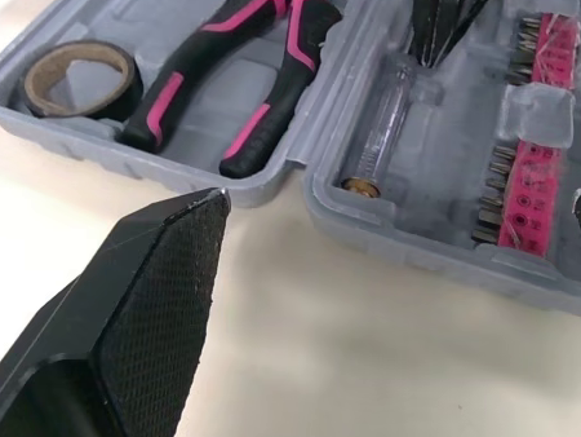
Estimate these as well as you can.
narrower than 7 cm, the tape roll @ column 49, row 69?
Yep.
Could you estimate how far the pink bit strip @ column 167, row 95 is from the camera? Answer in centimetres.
18.9
